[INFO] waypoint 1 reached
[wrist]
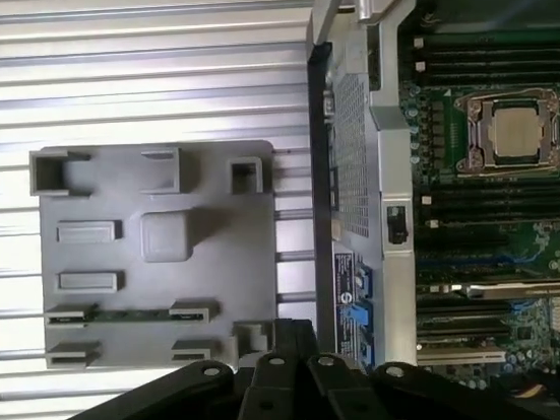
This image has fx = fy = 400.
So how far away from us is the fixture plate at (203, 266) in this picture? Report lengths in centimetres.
36.9
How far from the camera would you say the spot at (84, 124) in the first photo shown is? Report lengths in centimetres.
37.0
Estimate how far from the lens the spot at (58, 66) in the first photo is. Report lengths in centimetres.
36.9
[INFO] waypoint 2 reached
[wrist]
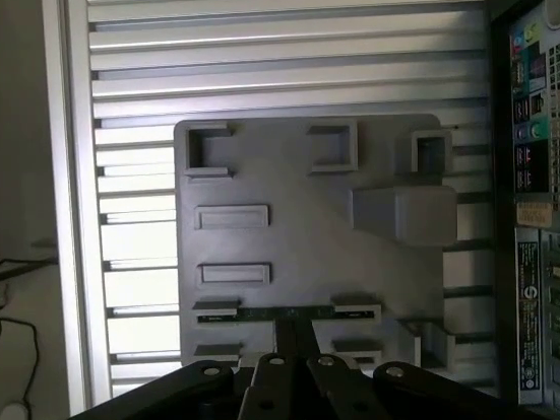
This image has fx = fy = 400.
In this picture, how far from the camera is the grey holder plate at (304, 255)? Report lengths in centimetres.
32.5
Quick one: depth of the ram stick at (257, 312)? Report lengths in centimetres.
32.2
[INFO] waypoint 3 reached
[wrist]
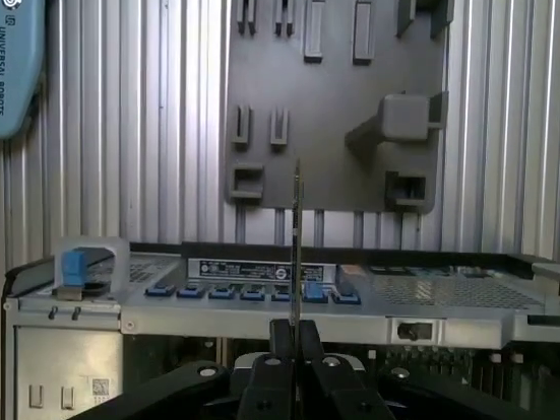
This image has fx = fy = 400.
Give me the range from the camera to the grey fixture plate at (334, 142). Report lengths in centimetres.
39.0
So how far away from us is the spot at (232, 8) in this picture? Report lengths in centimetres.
37.8
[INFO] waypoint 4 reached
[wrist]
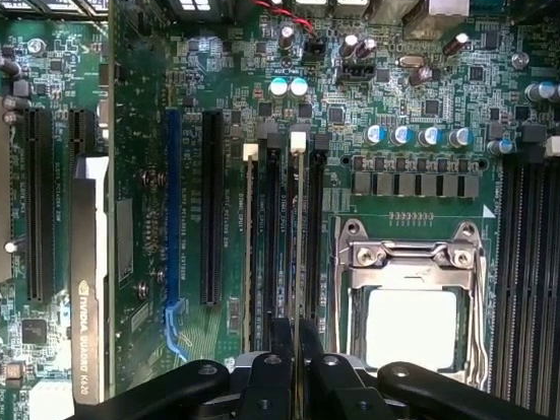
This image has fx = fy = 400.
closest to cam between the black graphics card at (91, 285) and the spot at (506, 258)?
black graphics card at (91, 285)
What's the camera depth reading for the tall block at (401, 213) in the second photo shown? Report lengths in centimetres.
19.2
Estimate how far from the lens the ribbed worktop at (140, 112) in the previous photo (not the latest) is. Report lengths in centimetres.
39.1
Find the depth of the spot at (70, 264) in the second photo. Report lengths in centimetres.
32.6
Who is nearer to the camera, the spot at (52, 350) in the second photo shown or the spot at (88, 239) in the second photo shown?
spot at (88, 239) in the second photo shown
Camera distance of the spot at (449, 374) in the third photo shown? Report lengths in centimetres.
38.9
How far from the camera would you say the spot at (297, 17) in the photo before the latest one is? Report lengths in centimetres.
38.2
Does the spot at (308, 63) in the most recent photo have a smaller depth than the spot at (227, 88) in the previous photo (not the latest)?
yes
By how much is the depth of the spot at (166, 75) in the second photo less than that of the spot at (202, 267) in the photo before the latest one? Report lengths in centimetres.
5.7
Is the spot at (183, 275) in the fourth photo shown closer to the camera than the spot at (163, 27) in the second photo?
yes
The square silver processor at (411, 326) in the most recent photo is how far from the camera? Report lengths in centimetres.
19.3
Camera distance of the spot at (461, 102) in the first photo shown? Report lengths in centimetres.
36.4
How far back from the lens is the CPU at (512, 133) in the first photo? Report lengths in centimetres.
36.0
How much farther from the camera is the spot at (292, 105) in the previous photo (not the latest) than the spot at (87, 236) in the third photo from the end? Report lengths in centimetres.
6.0
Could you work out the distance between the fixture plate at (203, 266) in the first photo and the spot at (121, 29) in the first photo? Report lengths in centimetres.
23.8
